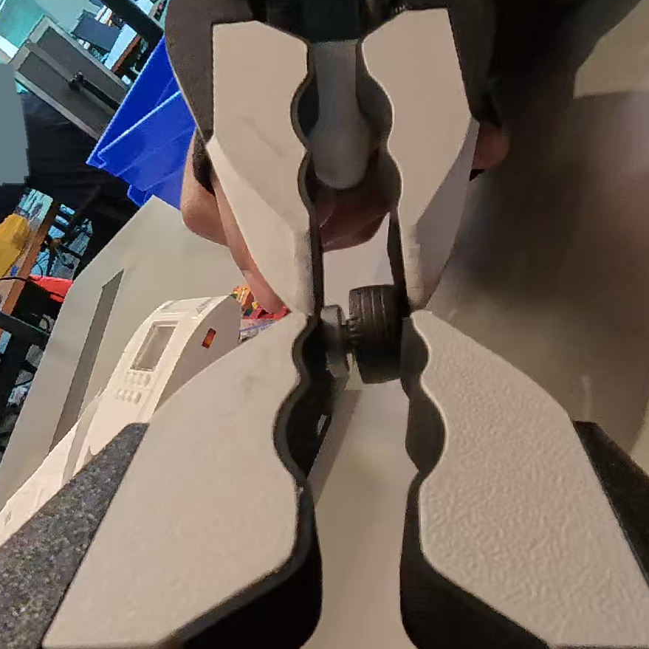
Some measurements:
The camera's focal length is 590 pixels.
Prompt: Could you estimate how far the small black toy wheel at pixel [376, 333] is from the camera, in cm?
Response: The range from the camera to the small black toy wheel at pixel [376, 333] is 13.4 centimetres.

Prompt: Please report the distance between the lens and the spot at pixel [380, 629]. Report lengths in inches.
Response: The camera sees the spot at pixel [380, 629] at a depth of 7.9 inches.

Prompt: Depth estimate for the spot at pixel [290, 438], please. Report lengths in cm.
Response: In camera coordinates, the spot at pixel [290, 438] has a depth of 9.3 centimetres.

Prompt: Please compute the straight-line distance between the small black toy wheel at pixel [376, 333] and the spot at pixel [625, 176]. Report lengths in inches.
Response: The small black toy wheel at pixel [376, 333] and the spot at pixel [625, 176] sit about 5.9 inches from each other.

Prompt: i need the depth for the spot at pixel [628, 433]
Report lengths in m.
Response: The depth of the spot at pixel [628, 433] is 0.172 metres.

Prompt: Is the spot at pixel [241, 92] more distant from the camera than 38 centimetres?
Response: no

